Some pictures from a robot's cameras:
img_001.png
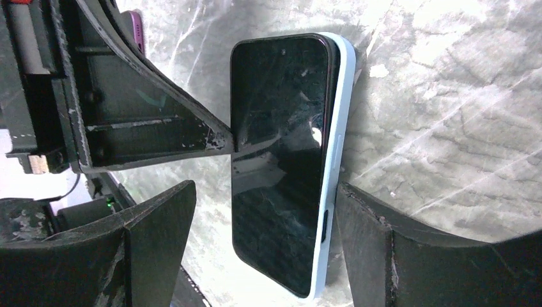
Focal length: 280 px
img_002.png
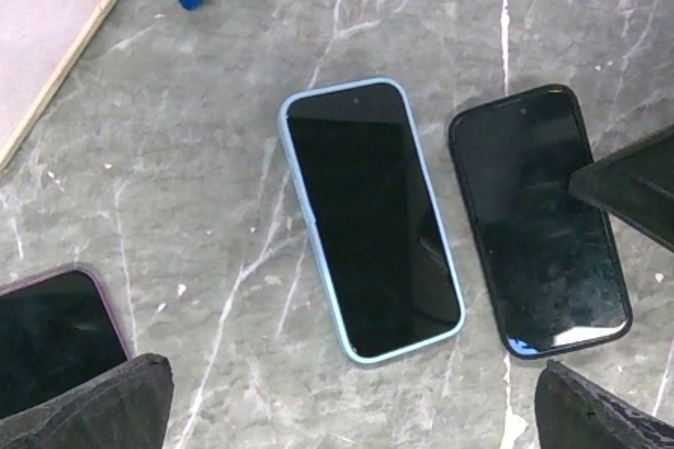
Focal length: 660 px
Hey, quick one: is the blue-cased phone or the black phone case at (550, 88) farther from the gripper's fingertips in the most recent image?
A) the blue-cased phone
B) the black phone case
B
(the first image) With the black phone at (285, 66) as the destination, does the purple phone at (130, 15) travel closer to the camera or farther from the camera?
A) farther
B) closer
B
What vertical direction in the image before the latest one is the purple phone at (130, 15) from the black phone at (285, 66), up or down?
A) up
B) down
A
